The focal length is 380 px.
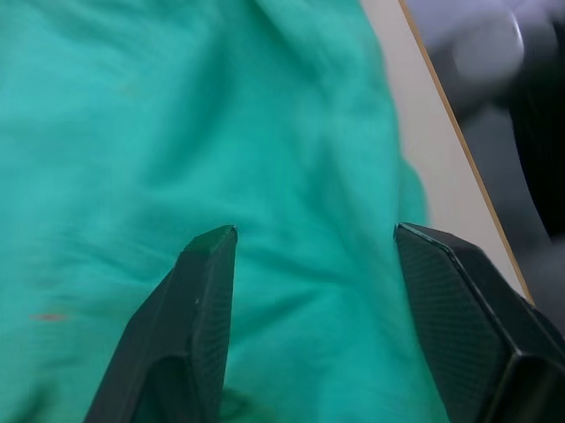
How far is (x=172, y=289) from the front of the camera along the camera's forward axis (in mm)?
68

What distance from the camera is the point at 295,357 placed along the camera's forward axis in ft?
0.36

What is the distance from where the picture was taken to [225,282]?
82 mm

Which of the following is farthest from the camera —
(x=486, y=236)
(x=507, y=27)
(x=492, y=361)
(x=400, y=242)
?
(x=507, y=27)

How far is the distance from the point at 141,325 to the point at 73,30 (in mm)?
168

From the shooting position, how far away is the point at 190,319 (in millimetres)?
62

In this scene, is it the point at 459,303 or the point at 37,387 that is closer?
the point at 459,303

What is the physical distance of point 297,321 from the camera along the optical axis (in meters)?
0.12

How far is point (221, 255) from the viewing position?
8.0 centimetres

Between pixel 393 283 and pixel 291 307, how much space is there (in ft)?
0.11

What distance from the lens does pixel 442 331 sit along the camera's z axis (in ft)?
0.24

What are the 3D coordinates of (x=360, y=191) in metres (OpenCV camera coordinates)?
(0.023, -0.006, 0.114)

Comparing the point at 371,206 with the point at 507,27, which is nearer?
the point at 371,206

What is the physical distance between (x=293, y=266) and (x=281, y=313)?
0.050ft

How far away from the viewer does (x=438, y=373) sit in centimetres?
7.4

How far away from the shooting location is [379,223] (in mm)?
105

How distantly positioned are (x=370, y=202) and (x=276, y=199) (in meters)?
0.04

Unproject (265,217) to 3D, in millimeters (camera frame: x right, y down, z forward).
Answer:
(-6, 2, 129)

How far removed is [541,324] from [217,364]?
56 millimetres

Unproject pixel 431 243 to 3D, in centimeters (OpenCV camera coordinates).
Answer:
(3.1, 0.7, 8.0)

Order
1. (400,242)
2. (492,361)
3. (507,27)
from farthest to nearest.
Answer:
(507,27) > (400,242) > (492,361)

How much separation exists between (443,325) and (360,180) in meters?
0.05

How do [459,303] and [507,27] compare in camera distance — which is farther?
[507,27]
